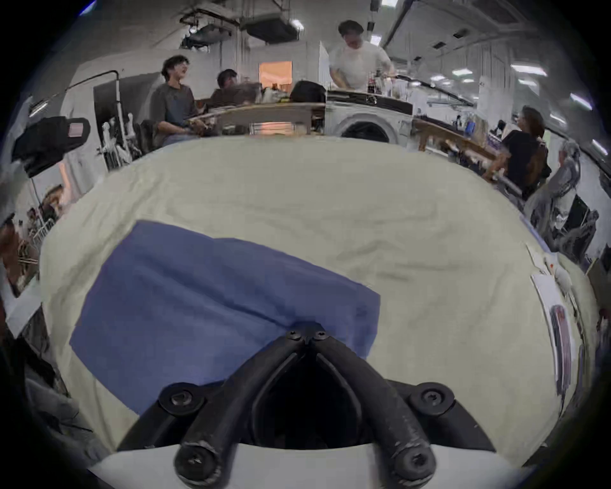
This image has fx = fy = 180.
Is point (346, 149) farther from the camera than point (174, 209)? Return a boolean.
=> True
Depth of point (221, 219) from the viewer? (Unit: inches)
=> 8.5
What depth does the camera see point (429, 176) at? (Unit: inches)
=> 15.8
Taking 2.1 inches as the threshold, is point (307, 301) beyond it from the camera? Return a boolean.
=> True
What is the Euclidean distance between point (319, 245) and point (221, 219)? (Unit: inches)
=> 5.2
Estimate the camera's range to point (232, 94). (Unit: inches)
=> 36.9
